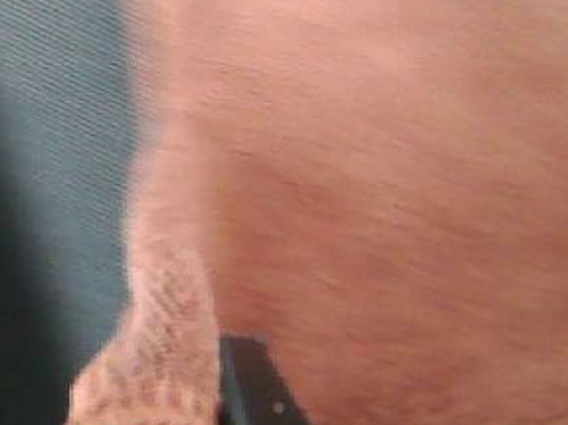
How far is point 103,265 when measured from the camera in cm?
31.3

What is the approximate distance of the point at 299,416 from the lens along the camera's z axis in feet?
0.321

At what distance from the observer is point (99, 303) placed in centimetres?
31.4

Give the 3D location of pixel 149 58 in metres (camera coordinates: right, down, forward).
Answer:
(-0.042, -0.048, 0.300)

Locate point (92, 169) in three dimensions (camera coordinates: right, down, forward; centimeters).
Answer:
(-6.2, -1.4, 31.1)

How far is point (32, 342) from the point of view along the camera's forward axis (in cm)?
31.8

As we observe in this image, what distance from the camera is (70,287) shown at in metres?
0.315

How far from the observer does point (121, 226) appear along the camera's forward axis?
0.311 meters

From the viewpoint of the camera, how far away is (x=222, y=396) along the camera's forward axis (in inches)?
3.99

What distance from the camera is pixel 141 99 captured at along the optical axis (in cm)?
30.7

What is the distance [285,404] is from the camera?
0.327 ft

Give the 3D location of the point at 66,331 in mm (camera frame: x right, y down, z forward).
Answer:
(-71, 39, 316)
